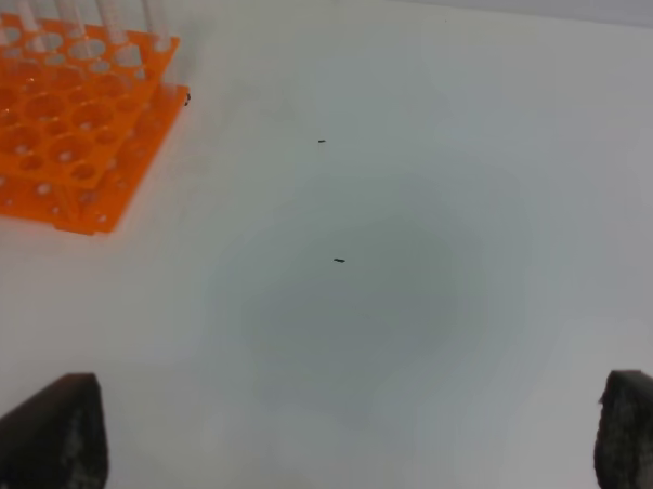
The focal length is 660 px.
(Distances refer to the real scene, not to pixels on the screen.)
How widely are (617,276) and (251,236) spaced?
26.3cm

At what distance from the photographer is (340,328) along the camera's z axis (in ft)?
1.43

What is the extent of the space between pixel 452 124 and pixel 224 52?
23.0cm

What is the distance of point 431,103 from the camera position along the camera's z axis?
59.0cm

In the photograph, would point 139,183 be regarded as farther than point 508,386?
Yes

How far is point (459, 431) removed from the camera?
15.42 inches

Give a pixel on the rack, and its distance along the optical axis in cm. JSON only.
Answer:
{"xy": [57, 129], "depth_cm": 47.9}

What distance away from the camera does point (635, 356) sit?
42.6 centimetres

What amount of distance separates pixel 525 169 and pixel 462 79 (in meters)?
0.12

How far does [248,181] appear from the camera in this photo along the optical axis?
1.721 ft

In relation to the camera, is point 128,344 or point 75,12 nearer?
point 128,344

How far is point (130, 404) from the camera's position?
401mm

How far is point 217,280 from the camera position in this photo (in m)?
0.46

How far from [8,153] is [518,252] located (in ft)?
1.20

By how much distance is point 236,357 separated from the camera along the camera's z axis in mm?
422

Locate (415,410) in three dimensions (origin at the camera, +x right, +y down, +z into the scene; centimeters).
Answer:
(5.4, 10.1, 40.0)

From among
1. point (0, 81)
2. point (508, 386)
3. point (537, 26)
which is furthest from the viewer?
point (537, 26)

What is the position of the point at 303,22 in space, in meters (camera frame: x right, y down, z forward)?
(-0.023, -0.225, 0.672)
